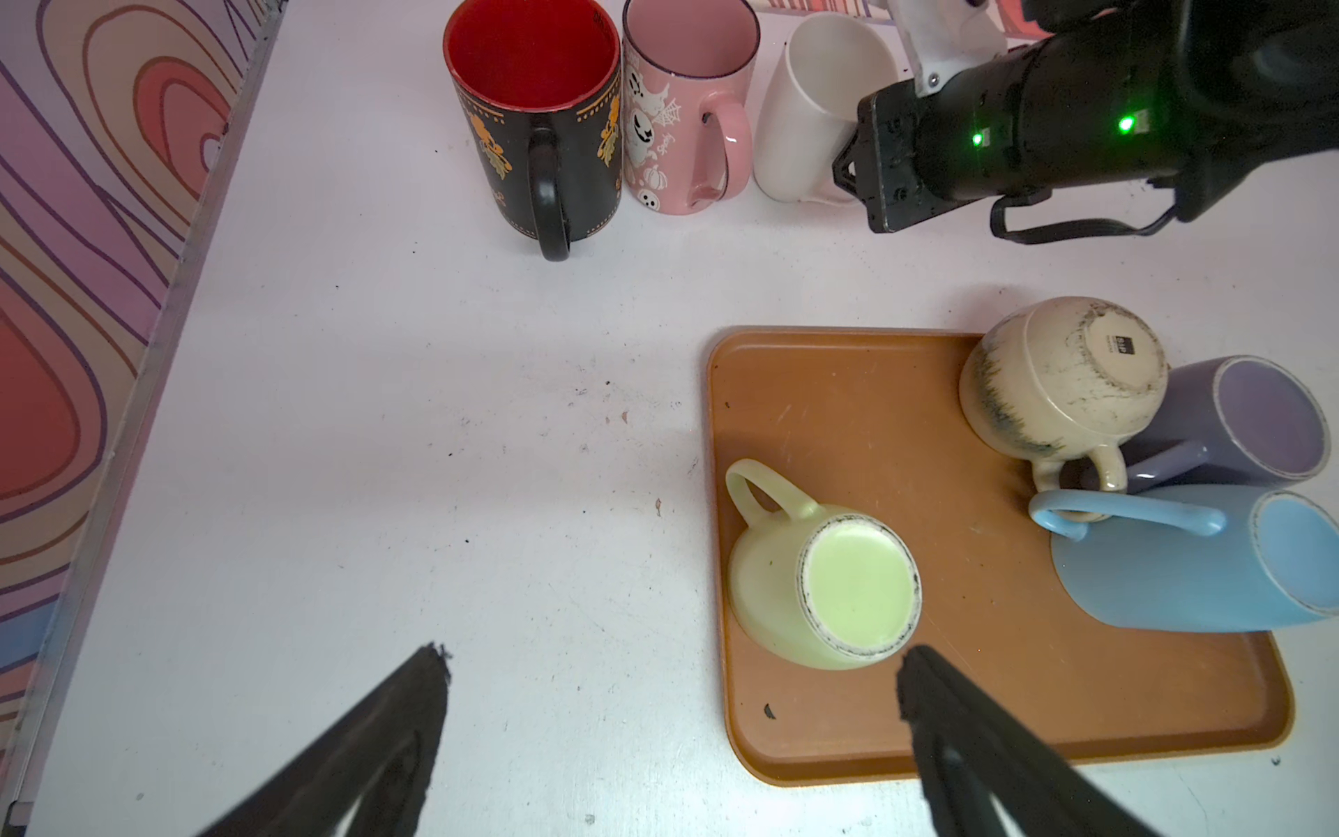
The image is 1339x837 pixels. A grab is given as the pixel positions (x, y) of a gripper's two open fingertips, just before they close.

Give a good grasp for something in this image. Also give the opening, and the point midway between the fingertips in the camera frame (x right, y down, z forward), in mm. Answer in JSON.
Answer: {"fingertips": [[810, 478], [831, 679]], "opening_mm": 90, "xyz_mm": [75, 76, 236]}

